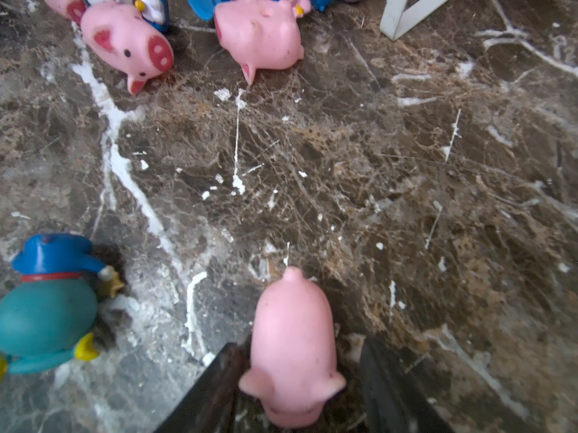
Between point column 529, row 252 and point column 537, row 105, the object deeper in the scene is point column 537, row 105.
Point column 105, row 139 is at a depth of 14.0 centimetres.
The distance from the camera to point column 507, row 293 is 10.5 centimetres.
